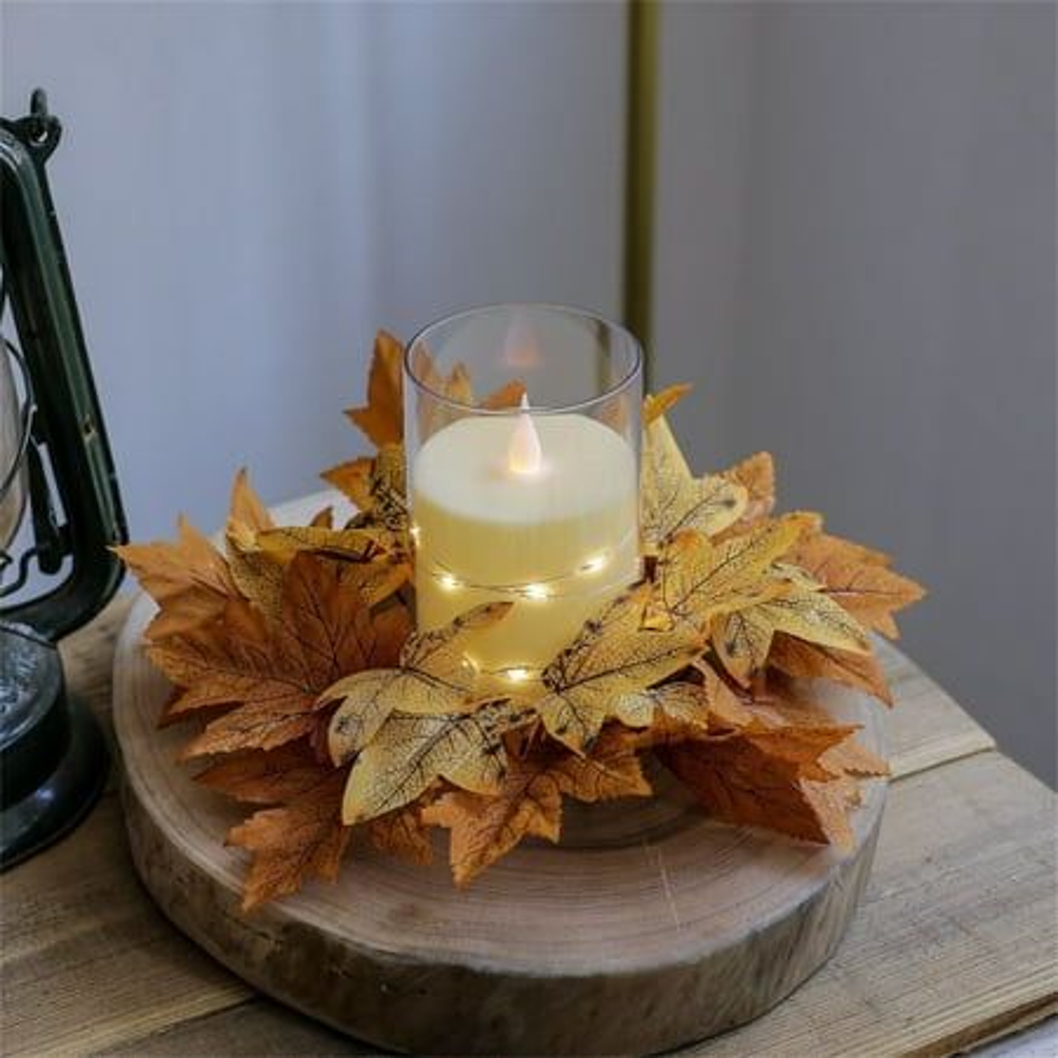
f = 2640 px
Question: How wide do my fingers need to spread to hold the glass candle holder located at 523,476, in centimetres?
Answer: 7.0

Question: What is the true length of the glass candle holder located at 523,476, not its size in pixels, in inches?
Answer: 4.6

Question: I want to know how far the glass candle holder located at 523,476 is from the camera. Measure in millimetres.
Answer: 818

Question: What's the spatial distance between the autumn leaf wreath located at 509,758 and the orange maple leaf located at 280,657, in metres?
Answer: 0.086

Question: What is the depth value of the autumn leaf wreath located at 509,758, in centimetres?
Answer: 81.2

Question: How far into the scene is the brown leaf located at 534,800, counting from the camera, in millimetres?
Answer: 800

